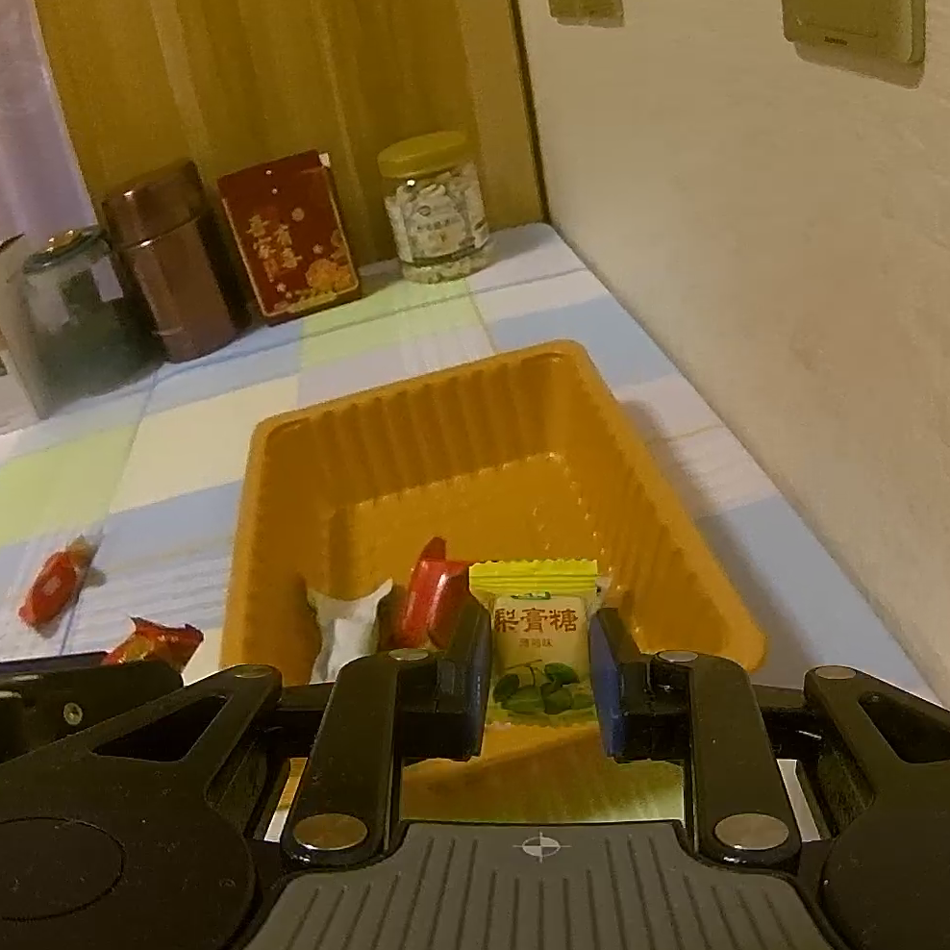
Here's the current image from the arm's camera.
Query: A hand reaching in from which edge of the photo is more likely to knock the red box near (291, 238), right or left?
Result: left
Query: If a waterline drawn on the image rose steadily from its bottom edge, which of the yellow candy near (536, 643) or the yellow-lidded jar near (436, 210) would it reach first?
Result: the yellow candy
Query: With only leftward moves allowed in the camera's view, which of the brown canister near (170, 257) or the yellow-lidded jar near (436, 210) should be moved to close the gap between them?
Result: the yellow-lidded jar
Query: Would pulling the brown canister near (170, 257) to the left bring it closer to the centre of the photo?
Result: no
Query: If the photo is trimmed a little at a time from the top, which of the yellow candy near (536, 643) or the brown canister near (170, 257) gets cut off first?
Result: the brown canister
